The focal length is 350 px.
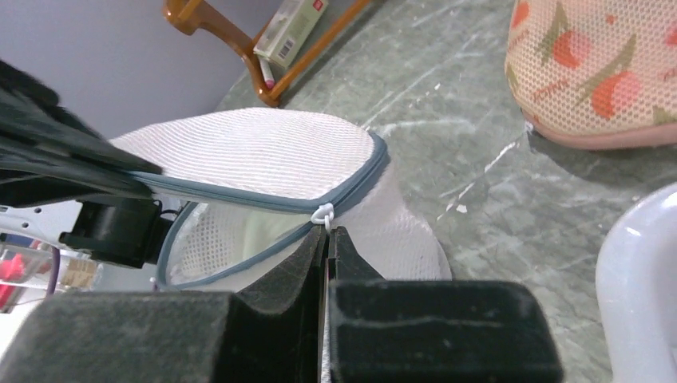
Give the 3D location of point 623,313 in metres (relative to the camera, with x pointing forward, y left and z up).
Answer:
(0.109, -0.089, -0.039)

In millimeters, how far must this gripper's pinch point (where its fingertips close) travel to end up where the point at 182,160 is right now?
75

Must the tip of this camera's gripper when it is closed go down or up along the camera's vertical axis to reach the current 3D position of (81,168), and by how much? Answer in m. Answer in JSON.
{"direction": "up", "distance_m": 0.027}

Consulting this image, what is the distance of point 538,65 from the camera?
0.752 ft

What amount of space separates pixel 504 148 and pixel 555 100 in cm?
5.5

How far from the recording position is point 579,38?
0.22 m

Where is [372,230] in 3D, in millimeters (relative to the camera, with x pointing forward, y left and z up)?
(155, -12, -18)

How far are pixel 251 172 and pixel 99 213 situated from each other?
33.0 cm

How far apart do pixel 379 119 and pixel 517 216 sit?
17.5cm

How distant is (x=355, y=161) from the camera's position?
0.17m

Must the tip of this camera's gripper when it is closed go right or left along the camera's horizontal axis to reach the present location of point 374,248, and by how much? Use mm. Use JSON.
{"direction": "right", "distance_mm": 19}

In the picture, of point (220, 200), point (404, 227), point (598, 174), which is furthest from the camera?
point (598, 174)

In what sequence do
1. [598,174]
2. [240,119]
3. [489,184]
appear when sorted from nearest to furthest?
[240,119] → [598,174] → [489,184]

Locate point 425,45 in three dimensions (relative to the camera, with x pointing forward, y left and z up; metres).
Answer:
(0.362, -0.085, 0.152)

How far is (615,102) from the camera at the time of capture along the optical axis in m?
0.19

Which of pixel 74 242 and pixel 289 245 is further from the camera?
pixel 74 242

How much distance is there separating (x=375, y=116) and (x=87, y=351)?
35.7 centimetres

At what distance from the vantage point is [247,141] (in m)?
0.17

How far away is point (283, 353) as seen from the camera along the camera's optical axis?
0.173 feet

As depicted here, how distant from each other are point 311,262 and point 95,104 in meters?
0.67

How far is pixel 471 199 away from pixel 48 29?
64.1 cm

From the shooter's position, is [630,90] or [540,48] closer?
[630,90]

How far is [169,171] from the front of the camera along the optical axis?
5.85 inches

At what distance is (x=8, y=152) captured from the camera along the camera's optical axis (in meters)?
0.12

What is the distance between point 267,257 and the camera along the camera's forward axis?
156mm

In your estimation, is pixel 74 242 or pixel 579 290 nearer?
pixel 579 290

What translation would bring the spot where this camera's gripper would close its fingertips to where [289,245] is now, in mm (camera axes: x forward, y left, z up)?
(3, 19, -6)
